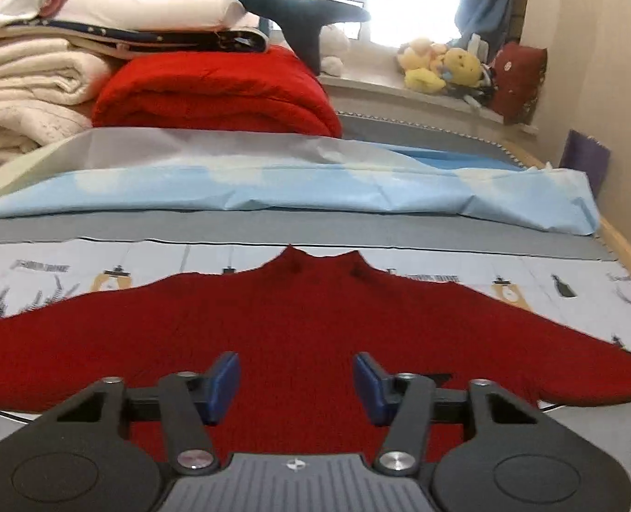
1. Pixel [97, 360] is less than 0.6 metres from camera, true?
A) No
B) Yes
B) Yes
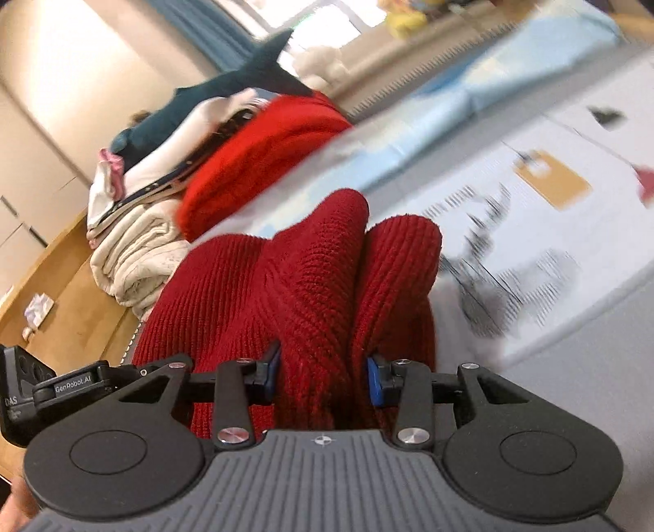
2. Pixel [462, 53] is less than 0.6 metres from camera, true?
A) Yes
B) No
B) No
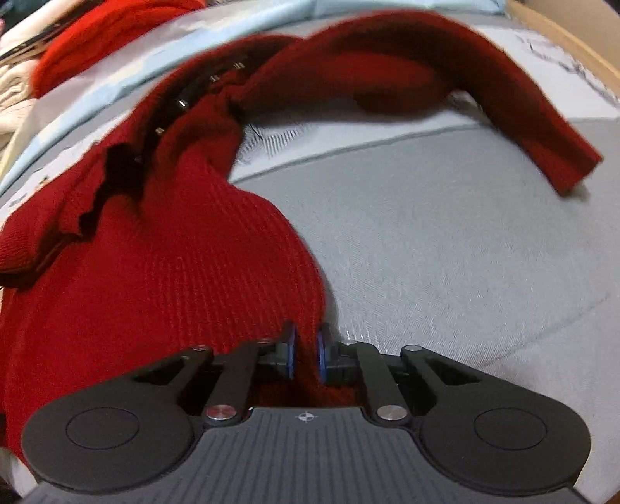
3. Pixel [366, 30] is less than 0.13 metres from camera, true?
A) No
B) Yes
A) No
